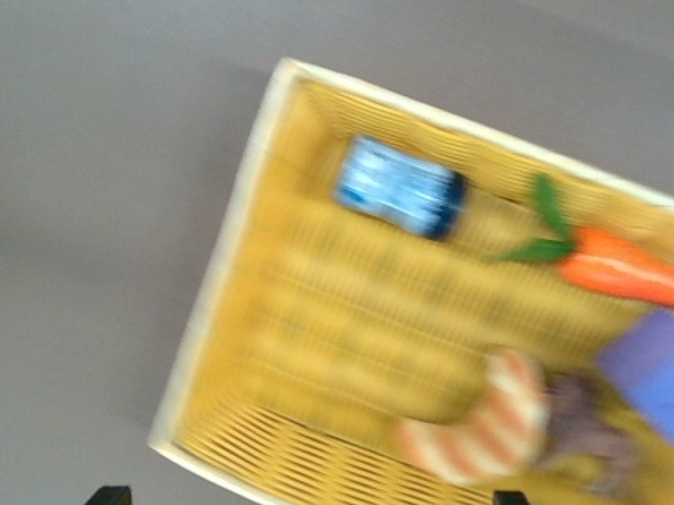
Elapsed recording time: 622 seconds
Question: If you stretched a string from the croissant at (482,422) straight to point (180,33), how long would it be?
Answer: 34.4cm

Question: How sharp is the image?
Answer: The image is noticeably blurred, and fine details are difficult to discern.

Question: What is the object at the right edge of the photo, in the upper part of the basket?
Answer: A toy carrot

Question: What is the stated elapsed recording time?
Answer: The stated elapsed recording time is 622 seconds.

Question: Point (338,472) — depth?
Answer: 45.0cm

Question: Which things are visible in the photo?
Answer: A yellow basket, a blue cylindrical container, a carrot, a striped crescent-shaped item, a brown figure and a purple-blue object

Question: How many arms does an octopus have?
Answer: Eight arms

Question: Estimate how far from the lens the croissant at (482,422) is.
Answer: 43.2cm

